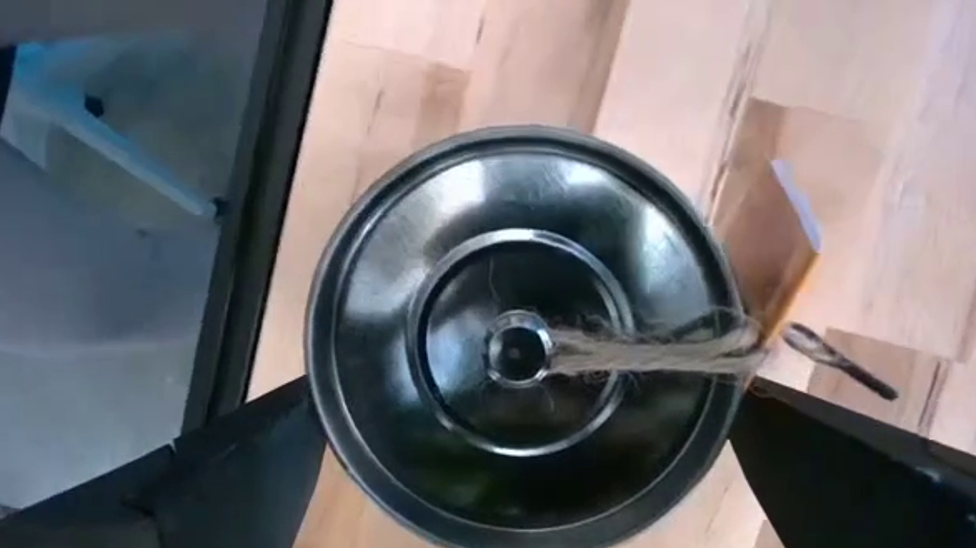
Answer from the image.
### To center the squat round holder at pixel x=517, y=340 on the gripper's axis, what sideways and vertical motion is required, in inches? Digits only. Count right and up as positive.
-0.2, 0.6

